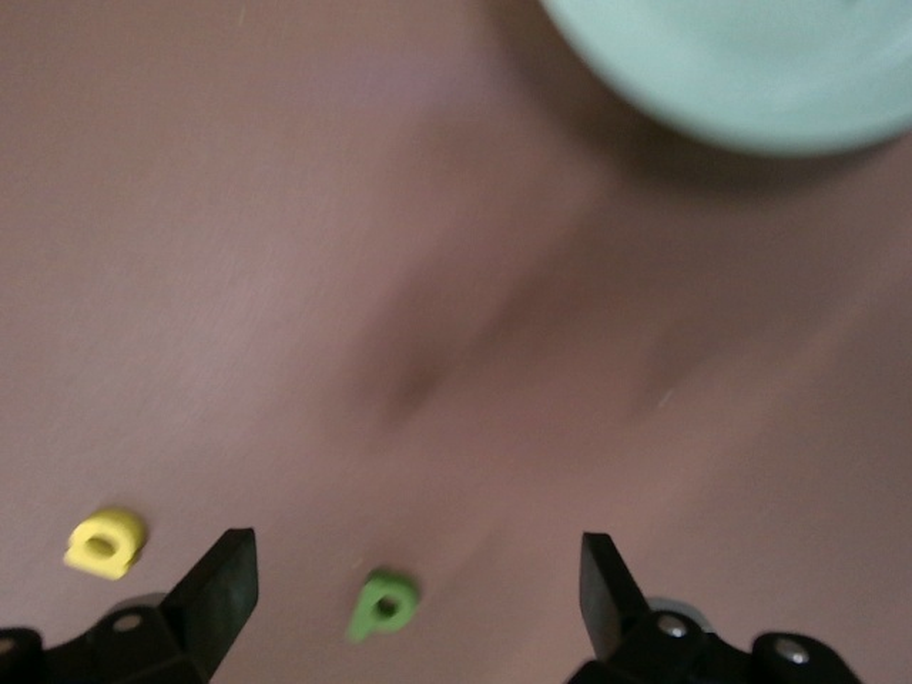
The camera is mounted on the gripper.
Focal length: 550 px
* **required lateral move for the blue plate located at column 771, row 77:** right
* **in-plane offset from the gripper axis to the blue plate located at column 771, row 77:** right by 11.6 cm, up by 14.6 cm
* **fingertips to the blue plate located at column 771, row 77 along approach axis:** 3.6 cm
